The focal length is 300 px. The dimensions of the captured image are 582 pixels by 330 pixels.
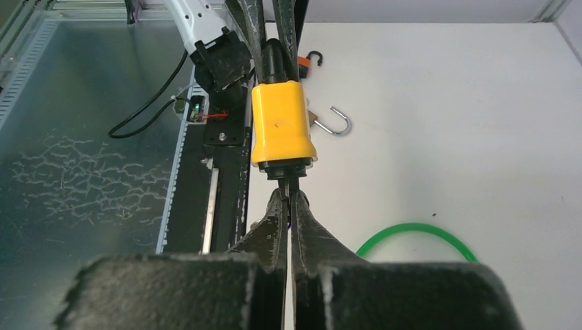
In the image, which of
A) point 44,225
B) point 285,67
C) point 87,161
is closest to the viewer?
point 285,67

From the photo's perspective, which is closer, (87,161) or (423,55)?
(87,161)

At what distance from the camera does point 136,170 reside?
0.501 meters

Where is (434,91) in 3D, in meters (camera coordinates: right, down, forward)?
(0.285, -0.149, 0.597)

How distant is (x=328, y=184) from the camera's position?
1.628 ft

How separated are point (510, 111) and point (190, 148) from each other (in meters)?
0.617

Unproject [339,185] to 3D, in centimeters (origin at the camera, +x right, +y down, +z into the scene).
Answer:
(7.6, 3.5, 49.5)

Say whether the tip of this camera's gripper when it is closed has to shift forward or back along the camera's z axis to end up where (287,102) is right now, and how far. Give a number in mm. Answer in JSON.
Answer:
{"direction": "back", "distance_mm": 25}

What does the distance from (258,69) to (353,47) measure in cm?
57.5

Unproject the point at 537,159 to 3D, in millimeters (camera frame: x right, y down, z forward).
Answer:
(437, -10, 525)

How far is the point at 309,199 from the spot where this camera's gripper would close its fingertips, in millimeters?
337

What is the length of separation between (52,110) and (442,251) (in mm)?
736

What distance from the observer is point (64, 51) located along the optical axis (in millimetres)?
638

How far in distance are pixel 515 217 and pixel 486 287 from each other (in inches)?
22.01

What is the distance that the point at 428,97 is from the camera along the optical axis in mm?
590

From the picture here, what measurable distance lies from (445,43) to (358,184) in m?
0.423

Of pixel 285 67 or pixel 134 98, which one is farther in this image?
pixel 134 98

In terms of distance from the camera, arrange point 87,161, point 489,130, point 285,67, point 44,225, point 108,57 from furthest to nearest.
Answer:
point 108,57 > point 489,130 > point 87,161 > point 44,225 > point 285,67

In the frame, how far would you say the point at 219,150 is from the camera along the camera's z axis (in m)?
0.523

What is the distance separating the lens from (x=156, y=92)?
23.09 inches

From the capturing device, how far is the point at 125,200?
0.475m

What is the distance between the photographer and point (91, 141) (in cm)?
52.8

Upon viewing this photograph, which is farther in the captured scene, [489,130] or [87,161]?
[489,130]

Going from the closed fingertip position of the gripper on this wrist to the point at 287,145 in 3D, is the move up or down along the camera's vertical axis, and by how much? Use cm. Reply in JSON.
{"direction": "up", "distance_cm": 2.5}

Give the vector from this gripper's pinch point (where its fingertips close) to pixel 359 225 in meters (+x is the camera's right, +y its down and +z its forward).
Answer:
(0.104, 0.077, 0.314)

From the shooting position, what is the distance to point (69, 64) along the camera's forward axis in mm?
620

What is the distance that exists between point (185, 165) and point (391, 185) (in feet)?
1.150
